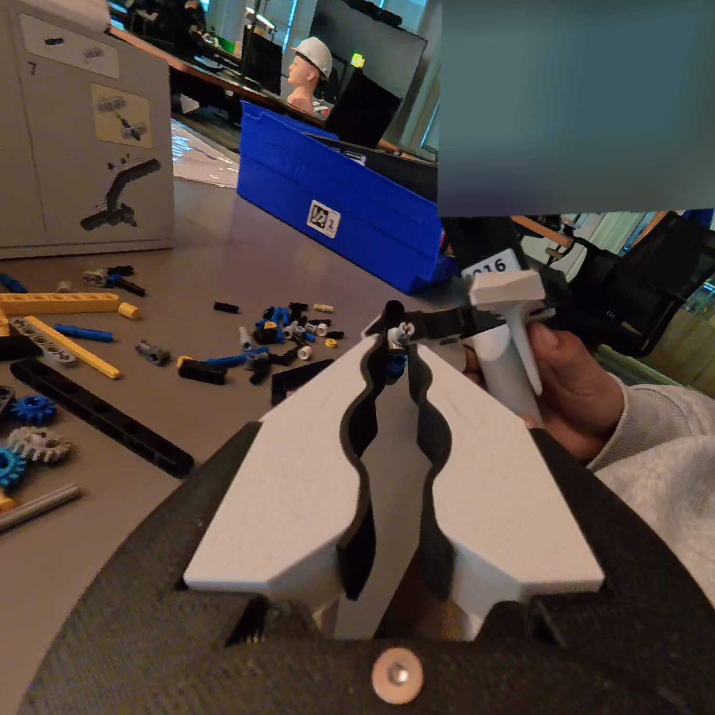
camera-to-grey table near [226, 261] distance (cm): 38.8
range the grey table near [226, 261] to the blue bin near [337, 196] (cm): 17.9
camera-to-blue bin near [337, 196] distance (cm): 50.5
